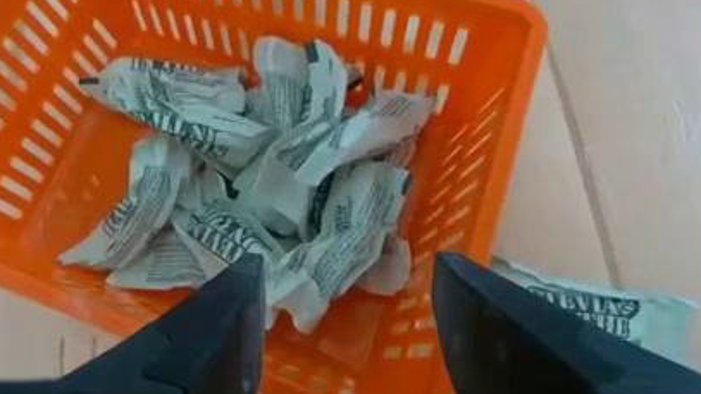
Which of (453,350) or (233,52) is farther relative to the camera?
(233,52)

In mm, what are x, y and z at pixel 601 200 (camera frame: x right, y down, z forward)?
(82, 1, 191)

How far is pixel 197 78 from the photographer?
184 mm

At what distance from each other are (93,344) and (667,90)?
214 mm

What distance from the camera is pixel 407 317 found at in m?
0.157

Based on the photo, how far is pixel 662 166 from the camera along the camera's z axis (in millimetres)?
195

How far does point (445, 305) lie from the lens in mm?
102

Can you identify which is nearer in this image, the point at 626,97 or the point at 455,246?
the point at 455,246

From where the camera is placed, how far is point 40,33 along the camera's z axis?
167 millimetres

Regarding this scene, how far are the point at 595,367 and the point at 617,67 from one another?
0.171m

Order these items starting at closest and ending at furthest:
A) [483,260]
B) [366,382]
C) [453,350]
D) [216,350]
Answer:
[216,350] < [453,350] < [483,260] < [366,382]

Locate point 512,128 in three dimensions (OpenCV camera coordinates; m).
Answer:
(0.038, -0.017, 0.136)

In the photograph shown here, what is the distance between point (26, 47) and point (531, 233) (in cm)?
17.1

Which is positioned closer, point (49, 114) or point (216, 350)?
point (216, 350)

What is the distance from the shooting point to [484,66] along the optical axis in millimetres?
162

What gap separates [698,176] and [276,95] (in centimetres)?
14.3

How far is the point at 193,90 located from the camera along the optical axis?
0.182 metres

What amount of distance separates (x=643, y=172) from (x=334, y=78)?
4.30 inches

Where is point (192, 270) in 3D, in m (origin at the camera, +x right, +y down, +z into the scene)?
(-0.049, 0.023, 0.168)

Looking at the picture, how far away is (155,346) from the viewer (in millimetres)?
65

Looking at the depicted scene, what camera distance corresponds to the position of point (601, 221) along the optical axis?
0.188 metres

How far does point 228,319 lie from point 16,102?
135mm

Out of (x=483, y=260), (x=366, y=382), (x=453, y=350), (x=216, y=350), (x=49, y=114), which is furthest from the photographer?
(x=49, y=114)
